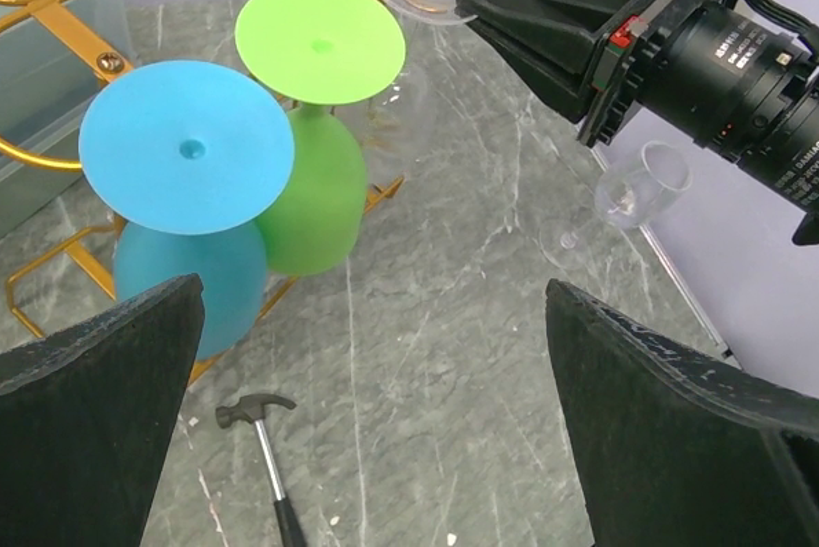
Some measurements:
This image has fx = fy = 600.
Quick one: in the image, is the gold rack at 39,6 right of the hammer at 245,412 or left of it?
Left
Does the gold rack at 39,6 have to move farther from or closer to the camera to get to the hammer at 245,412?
Farther
